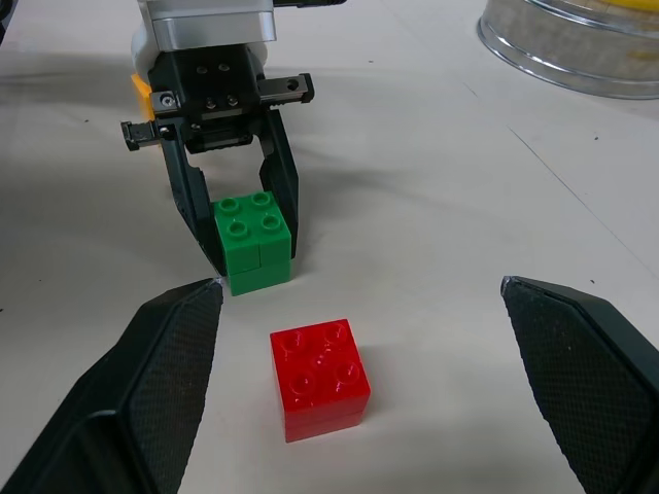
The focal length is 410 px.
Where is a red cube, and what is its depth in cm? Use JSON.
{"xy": [321, 376], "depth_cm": 13.7}
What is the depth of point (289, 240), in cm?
17.9
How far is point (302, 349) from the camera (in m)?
0.142
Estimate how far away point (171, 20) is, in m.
0.151
